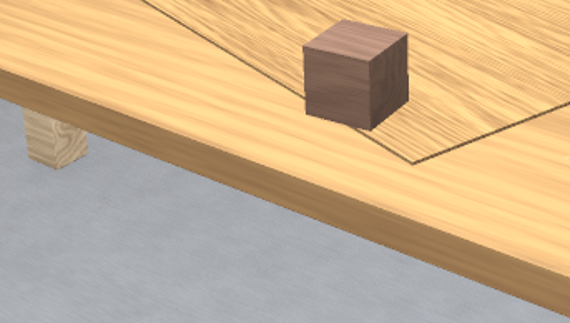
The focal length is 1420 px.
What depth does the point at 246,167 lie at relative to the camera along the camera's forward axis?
845 mm

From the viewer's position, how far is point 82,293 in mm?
2132

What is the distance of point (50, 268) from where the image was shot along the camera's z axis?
2195mm

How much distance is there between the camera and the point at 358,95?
849 millimetres

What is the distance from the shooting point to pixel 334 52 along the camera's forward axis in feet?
2.775

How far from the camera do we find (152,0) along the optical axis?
105.4cm

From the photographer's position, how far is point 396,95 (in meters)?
0.873
